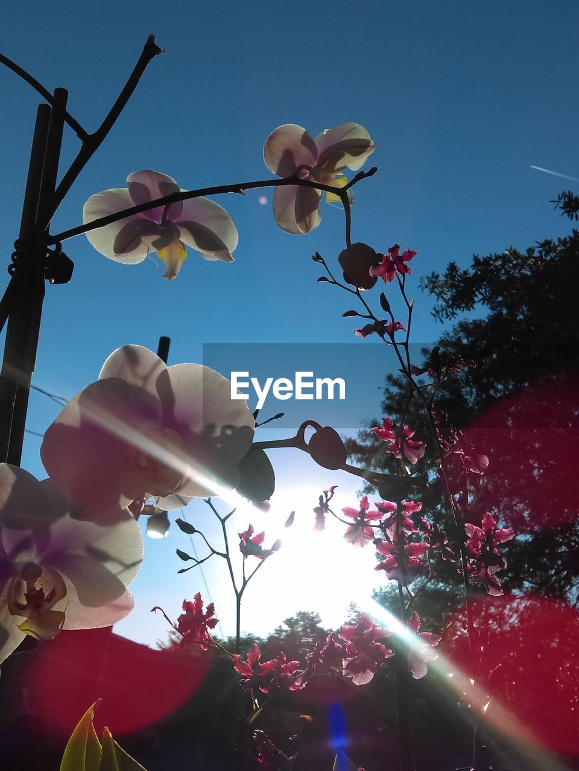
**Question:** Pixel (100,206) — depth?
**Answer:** ~433mm

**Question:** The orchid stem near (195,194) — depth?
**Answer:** ~374mm

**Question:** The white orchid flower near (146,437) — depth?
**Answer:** ~306mm

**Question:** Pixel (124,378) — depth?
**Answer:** ~307mm

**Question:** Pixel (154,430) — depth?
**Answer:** ~309mm

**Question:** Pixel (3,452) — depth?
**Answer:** ~306mm

